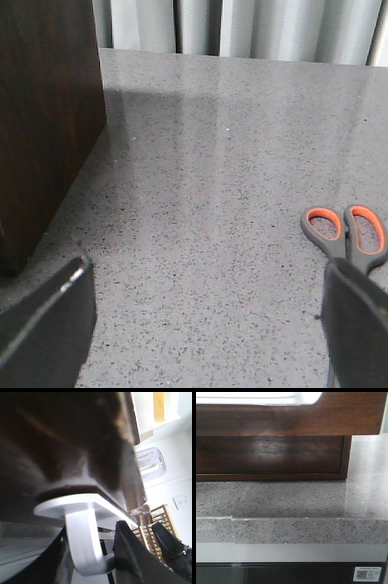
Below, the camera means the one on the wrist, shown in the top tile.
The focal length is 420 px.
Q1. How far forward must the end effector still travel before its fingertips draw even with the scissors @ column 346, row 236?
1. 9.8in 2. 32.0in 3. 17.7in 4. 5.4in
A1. 1. 9.8in

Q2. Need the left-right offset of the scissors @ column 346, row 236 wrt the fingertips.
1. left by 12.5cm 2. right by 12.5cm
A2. 2. right by 12.5cm

